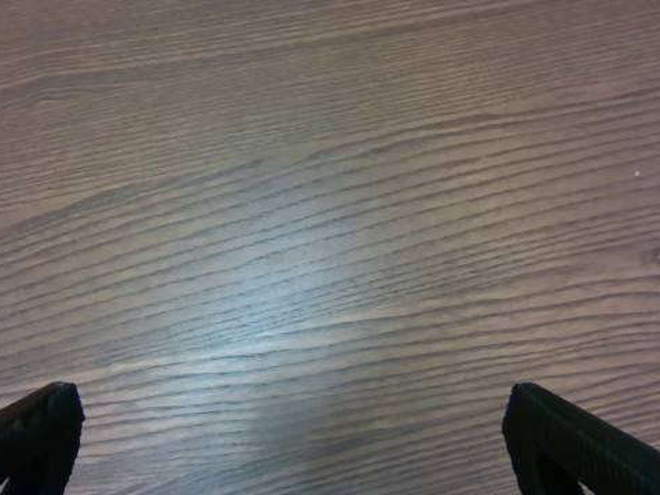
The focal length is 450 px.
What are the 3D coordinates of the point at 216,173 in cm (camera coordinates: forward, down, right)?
(30.7, -5.2, -8.0)

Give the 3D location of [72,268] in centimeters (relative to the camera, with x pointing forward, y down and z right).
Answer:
(28.3, 1.4, -17.3)

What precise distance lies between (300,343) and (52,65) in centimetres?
27.9

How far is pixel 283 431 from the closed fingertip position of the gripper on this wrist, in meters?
0.19

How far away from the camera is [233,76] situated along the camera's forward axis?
32.6 centimetres

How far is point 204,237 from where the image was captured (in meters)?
0.29

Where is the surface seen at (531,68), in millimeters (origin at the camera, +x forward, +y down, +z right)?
(343, -133, 148)

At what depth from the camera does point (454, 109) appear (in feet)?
1.08

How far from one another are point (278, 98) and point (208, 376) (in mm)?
200

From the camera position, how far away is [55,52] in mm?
321

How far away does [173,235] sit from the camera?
0.965 feet

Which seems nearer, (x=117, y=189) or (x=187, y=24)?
(x=117, y=189)

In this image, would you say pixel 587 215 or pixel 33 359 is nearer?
pixel 33 359

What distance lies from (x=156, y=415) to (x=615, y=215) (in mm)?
329

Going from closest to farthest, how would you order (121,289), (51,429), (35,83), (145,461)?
(51,429) < (145,461) < (121,289) < (35,83)

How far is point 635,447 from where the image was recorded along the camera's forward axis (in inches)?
2.73

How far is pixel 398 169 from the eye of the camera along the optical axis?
316 millimetres

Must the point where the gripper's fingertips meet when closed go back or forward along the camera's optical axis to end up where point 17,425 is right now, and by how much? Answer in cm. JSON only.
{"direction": "back", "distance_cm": 2.4}

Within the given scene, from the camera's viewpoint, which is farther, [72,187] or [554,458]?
[72,187]

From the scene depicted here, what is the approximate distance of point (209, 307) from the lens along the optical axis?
0.28 m

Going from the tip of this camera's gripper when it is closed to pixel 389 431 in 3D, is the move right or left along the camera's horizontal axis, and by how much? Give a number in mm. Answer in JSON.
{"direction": "right", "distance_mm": 45}

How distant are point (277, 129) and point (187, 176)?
0.07m

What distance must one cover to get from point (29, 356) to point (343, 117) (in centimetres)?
26.6

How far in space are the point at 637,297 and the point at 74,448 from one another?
33.2 centimetres

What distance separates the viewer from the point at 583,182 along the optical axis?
1.061ft

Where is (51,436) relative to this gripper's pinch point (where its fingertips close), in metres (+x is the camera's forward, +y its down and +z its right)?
(-0.014, 0.002, -0.044)

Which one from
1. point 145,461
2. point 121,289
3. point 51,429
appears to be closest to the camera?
point 51,429
